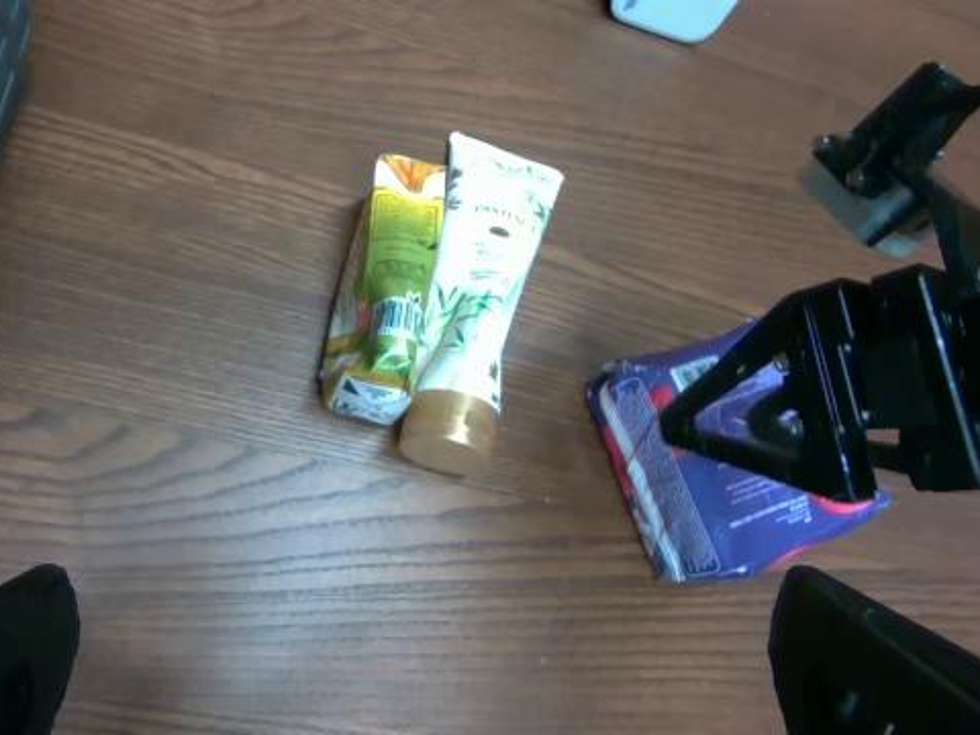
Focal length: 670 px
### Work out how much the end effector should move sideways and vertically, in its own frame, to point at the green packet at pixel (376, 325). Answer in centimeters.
1.7 left, then 4.6 down

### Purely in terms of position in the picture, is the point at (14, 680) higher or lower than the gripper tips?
Lower

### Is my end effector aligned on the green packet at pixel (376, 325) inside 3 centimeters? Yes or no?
No

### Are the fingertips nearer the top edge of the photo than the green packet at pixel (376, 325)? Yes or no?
No

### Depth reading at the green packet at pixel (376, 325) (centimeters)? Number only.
31.1

